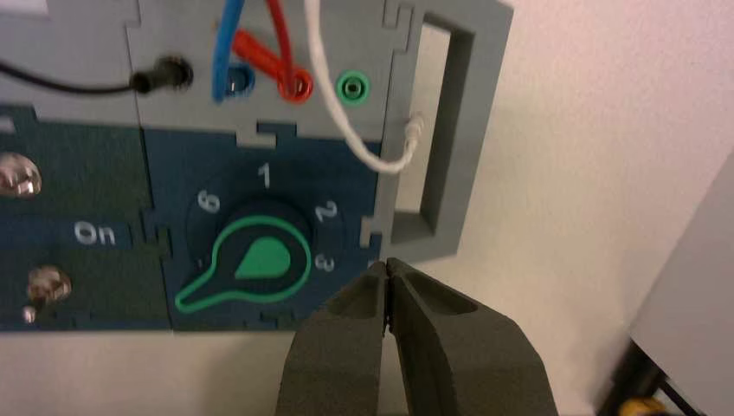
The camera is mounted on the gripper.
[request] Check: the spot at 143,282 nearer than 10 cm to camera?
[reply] No
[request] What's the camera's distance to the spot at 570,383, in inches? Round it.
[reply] 15 in
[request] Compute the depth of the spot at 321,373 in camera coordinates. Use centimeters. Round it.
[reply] 7 cm
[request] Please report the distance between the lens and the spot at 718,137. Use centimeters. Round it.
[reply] 28 cm
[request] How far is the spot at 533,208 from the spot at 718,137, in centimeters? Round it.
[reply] 15 cm
